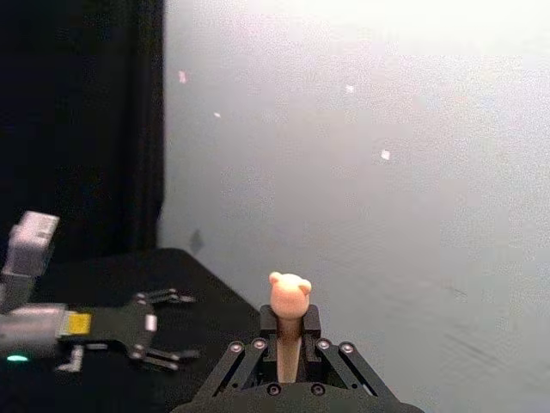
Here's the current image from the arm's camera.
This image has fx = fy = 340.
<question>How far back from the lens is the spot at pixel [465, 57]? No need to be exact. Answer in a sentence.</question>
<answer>The distance between the lens and the spot at pixel [465, 57] is 375 mm.</answer>
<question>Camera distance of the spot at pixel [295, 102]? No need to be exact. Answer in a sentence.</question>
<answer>Measured from the camera, the spot at pixel [295, 102] is 579 mm away.</answer>
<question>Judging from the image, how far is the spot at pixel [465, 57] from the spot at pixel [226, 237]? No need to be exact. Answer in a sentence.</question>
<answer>From the spot at pixel [465, 57] to the spot at pixel [226, 237] it is 564 mm.</answer>
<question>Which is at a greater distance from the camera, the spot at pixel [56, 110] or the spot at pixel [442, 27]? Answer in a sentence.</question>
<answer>Of the two, the spot at pixel [56, 110] and the spot at pixel [442, 27], the farther is the spot at pixel [56, 110].</answer>
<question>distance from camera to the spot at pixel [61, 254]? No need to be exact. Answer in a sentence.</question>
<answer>The picture puts the spot at pixel [61, 254] at a depth of 907 mm.</answer>
